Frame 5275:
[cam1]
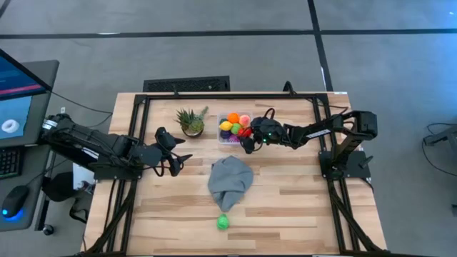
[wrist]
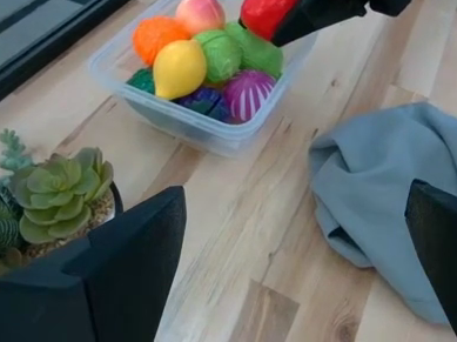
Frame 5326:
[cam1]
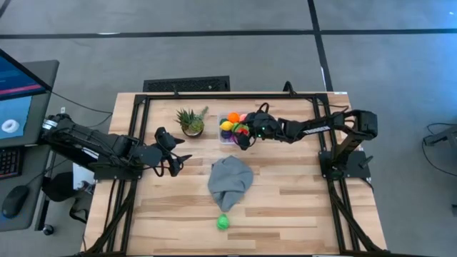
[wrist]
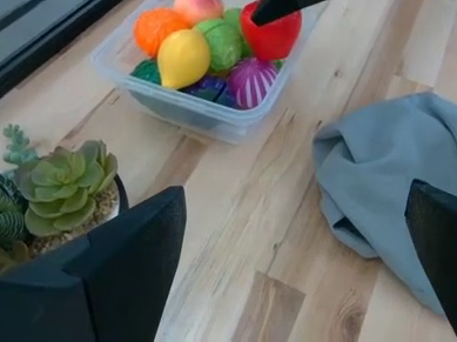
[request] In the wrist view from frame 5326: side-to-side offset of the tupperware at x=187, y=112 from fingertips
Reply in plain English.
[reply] About 6.9cm to the left, I think.
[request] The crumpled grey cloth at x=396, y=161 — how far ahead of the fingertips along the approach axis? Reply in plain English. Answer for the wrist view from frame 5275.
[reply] The crumpled grey cloth at x=396, y=161: 17.7cm.
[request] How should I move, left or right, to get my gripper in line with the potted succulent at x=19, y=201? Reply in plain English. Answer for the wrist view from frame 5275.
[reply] My answer: left.
